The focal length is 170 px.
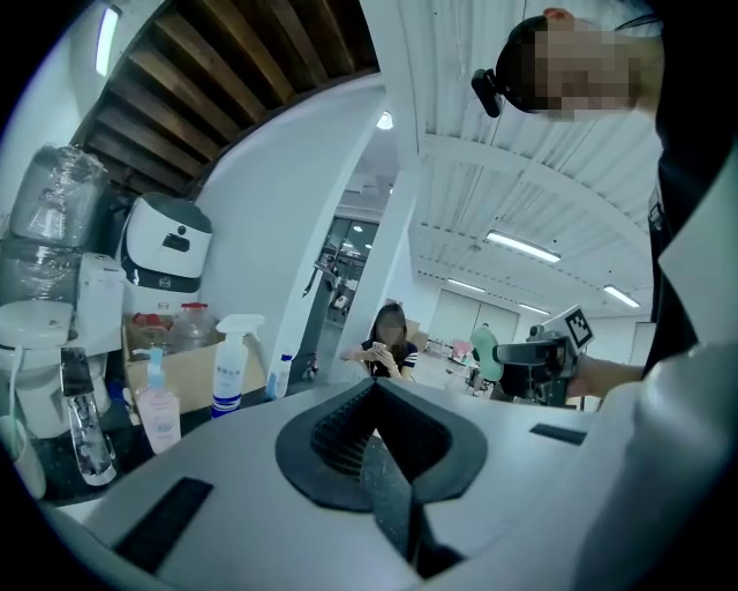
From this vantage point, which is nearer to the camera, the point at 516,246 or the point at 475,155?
the point at 475,155

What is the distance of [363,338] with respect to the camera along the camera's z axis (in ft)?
5.008

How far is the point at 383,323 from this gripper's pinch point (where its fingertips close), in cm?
105.7

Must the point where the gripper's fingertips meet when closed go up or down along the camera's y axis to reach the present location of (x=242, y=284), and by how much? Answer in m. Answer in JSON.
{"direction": "up", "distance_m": 0.107}

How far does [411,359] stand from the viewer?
1187mm

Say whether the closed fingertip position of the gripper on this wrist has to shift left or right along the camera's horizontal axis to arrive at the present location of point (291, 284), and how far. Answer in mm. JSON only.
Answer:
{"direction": "left", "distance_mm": 386}

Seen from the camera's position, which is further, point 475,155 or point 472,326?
point 472,326

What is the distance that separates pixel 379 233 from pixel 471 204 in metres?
1.580

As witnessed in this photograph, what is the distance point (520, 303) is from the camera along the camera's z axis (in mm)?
3648

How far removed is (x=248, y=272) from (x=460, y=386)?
14.604ft

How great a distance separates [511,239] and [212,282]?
313.1 cm

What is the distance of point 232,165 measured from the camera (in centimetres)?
114.8

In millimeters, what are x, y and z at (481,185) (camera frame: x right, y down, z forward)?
(1338, -1319, 1703)

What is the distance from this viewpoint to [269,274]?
82.1 cm

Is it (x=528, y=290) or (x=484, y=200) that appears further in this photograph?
(x=528, y=290)

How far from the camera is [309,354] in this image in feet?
4.809

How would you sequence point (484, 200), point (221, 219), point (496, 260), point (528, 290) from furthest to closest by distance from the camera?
point (528, 290) > point (496, 260) > point (484, 200) > point (221, 219)

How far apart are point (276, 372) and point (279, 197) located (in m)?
0.961

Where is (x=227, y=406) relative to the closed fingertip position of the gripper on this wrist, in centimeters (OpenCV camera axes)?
(-28.9, 16.9, 13.9)

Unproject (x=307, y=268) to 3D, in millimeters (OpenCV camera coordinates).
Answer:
(-316, -127, 832)

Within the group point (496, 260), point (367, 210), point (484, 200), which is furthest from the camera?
point (367, 210)

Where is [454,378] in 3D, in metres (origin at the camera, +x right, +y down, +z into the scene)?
(2.115, 2.124, 3.900)

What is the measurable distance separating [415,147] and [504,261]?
3.066 metres

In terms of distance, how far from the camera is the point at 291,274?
789 mm

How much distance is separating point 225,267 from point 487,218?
125.19 inches

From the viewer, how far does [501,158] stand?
3.723 feet

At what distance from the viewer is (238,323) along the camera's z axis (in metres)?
0.273
